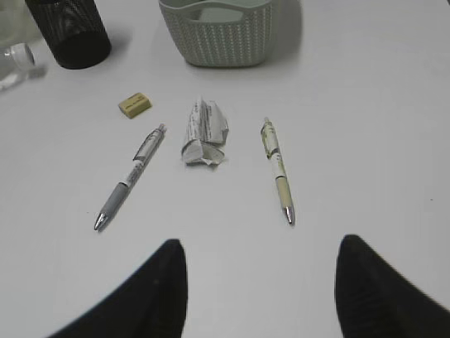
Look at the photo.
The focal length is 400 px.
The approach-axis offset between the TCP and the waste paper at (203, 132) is 31.9 cm.
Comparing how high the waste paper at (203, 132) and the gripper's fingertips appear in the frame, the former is higher.
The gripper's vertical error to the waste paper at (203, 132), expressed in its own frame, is 5.7 cm down.
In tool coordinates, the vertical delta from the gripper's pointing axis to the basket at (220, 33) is 3.4 cm up.
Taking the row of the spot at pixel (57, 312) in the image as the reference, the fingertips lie above it.
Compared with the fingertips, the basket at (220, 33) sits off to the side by 4.2 cm to the left.
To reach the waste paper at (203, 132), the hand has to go left.
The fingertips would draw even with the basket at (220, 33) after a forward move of 41.8 cm.
